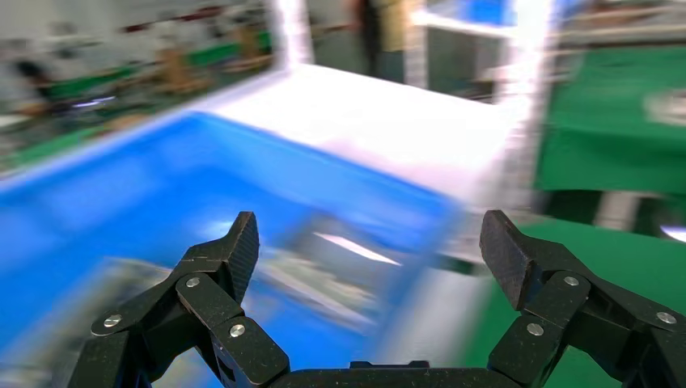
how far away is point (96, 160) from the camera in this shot Around 0.35 m.
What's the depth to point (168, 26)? Around 3.89 m.
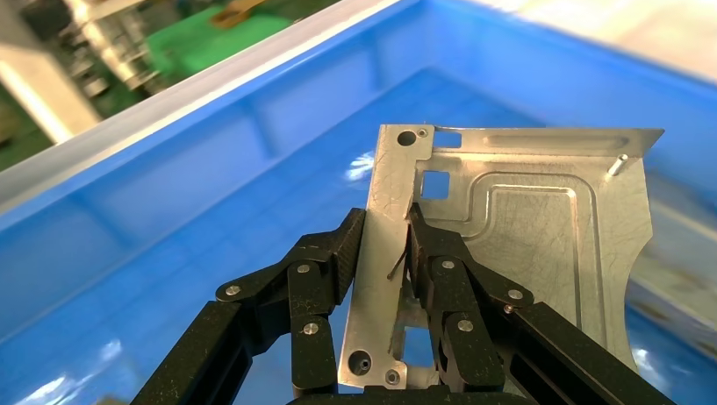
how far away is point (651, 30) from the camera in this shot Around 0.42 m.
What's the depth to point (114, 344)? Around 0.23 m.
